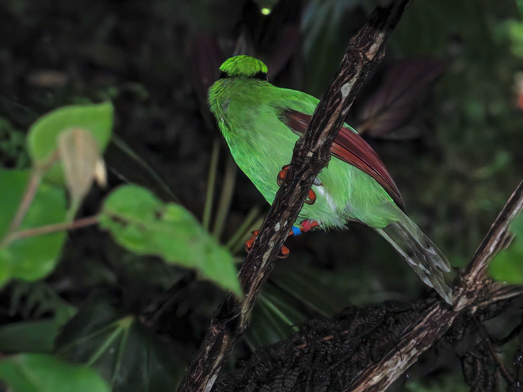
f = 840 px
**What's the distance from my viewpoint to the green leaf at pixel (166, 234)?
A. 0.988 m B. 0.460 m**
B.

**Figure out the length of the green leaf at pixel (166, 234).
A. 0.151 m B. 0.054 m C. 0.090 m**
C.

